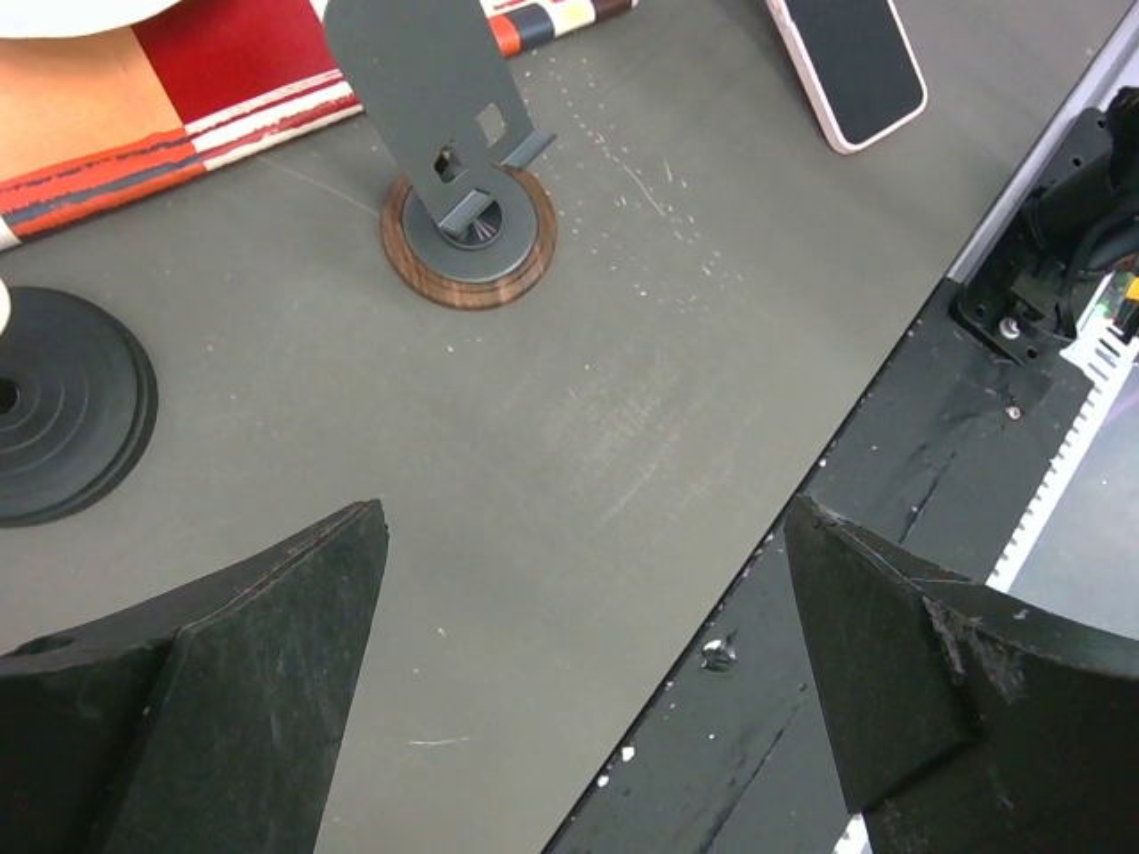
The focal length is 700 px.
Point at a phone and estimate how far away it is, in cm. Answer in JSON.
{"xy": [851, 54], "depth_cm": 42.8}
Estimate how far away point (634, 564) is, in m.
0.36
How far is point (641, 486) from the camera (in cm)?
36.7
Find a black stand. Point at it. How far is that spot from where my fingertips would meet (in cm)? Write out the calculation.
Where the fingertips would meet: pixel (583, 518), depth ≈ 14.9 cm
Black stand: pixel (77, 374), depth ≈ 31.5 cm
Ahead = object depth − fingertip depth = 31.5 − 14.9 = 16.6 cm
Right of the fingertips ≈ -23.1 cm
Down from the fingertips ≈ -4.4 cm
Distance = √(ahead² + right² + down²) = √(16.6² + (-23.1)² + (-4.4)²) = 28.8 cm
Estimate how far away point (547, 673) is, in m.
0.34
